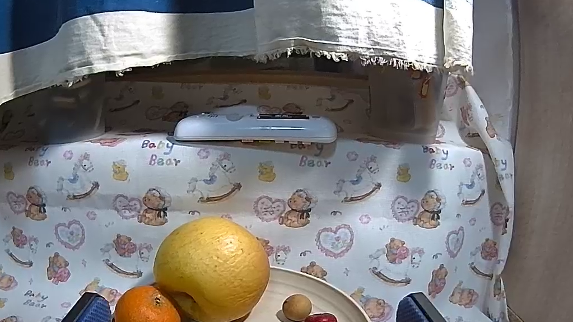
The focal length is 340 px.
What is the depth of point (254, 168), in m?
0.298
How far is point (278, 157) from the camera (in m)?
0.297
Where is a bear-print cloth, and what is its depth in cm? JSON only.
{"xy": [45, 225], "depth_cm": 30.9}
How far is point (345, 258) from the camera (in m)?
0.318
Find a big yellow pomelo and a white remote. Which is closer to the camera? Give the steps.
Big yellow pomelo: pixel (213, 266), depth ≈ 23.2 cm
White remote: pixel (206, 126), depth ≈ 28.8 cm
Depths: 23.2 < 28.8
Closer: big yellow pomelo
